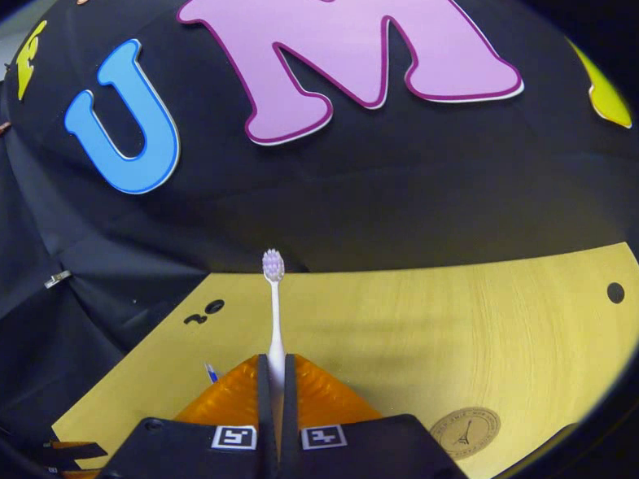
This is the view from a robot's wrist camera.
Between the spot at (126,125) and the spot at (118,272), the more distant from the lens is the spot at (118,272).
Between the spot at (206,419) and the spot at (286,287), the more distant from the lens is the spot at (286,287).
Between the spot at (150,327) and the spot at (440,367), the more distant from the lens is the spot at (150,327).
By my estimate, the spot at (116,269) is 0.64 m from the camera.
The real-world distance between the spot at (126,125) and the spot at (286,287) is approximately 0.50 m.
